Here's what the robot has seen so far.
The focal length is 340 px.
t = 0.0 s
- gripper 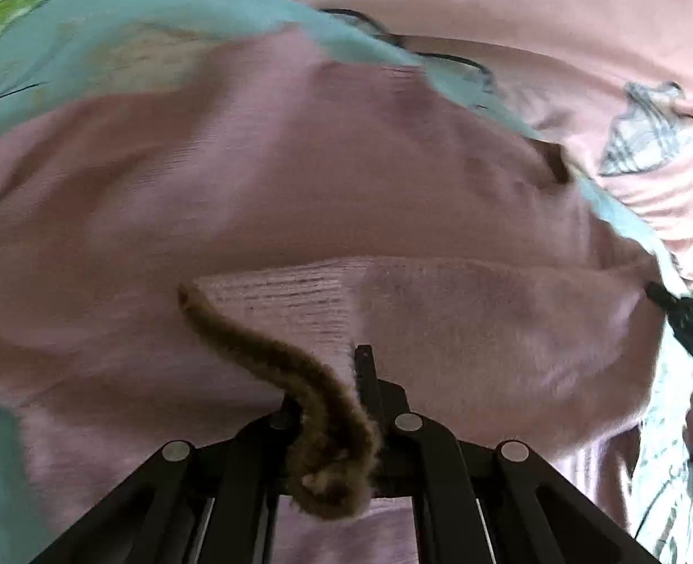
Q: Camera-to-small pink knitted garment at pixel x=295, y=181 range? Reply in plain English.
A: The z-distance from the camera to the small pink knitted garment at pixel x=295, y=181 is 5.8 inches.
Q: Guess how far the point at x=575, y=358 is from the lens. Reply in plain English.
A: In camera coordinates, the point at x=575, y=358 has a depth of 7.2 inches.
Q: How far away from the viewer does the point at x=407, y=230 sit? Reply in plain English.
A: The point at x=407, y=230 lies at roughly 6.1 inches from the camera.
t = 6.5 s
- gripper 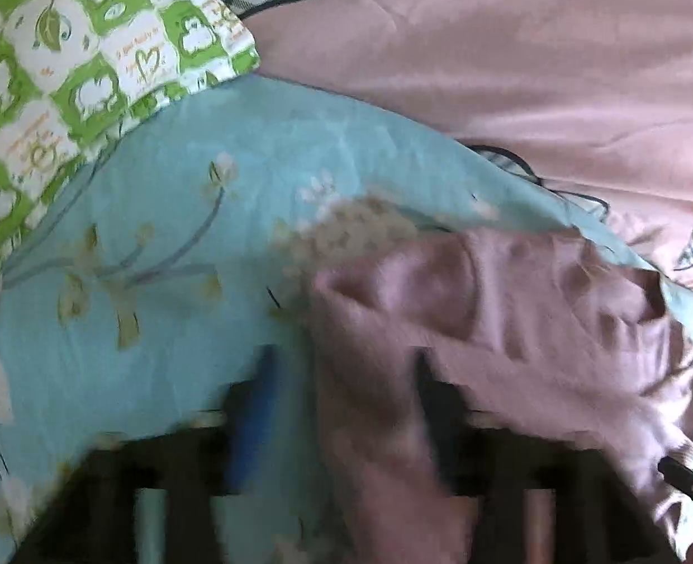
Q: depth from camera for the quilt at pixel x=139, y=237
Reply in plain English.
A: The camera is separated from the quilt at pixel x=139, y=237 by 5.4 inches.
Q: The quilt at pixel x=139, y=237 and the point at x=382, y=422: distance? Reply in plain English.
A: As the crow flies, the quilt at pixel x=139, y=237 to the point at x=382, y=422 is 5.1 inches.
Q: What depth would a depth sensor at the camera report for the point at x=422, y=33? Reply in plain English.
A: The estimated depth of the point at x=422, y=33 from the camera is 6.6 inches.
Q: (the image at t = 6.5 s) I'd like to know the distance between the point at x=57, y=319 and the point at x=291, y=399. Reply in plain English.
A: The actual distance between the point at x=57, y=319 and the point at x=291, y=399 is close to 4.5 inches.
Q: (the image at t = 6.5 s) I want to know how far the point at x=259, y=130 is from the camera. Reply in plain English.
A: Looking through the camera, the point at x=259, y=130 is about 6.7 inches away.
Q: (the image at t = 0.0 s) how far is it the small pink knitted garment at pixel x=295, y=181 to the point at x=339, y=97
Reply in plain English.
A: The distance from the small pink knitted garment at pixel x=295, y=181 to the point at x=339, y=97 is 2.5 inches.
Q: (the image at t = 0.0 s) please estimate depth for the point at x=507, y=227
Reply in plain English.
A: From the lens, the point at x=507, y=227 is about 7.1 inches away.
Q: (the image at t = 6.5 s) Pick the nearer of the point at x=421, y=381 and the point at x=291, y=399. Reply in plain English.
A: From the camera's viewpoint, the closer of the point at x=421, y=381 and the point at x=291, y=399 is the point at x=421, y=381.
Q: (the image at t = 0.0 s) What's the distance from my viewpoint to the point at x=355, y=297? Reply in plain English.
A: Seen from the camera, the point at x=355, y=297 lies at a depth of 5.0 inches.
